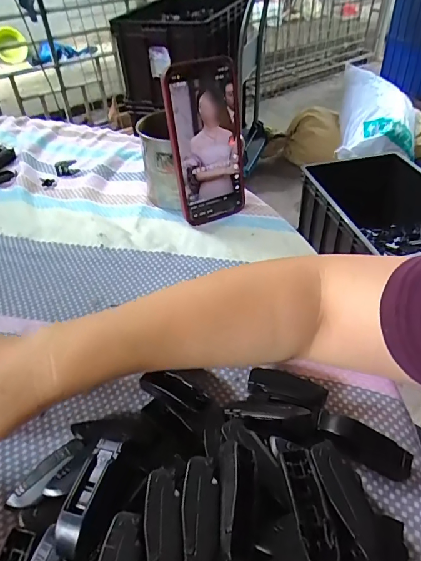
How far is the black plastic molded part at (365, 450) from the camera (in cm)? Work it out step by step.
Edge pixels: (319, 420), (410, 471)
Real span across the line of sight ≈ 6.6 cm
Apparent span = √((410 - 319)² + (471 - 420)²) = 104 px
Focal length ≈ 400 px
Depth = focal length · real span / apparent span = 400 · 6.6 / 104 = 25.4 cm
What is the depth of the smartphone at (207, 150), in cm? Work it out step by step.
Edge pixels: (195, 59), (220, 218)
Real span across the line of sight ≈ 16.9 cm
Apparent span = √((220 - 195)² + (218 - 59)²) = 161 px
Depth = focal length · real span / apparent span = 400 · 16.9 / 161 = 42.0 cm
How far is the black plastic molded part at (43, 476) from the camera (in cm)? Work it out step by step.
Edge pixels: (74, 438), (15, 508)
Real span across the line of sight ≈ 5.4 cm
Apparent span = √((74 - 15)² + (508 - 438)²) = 92 px
Depth = focal length · real span / apparent span = 400 · 5.4 / 92 = 23.5 cm
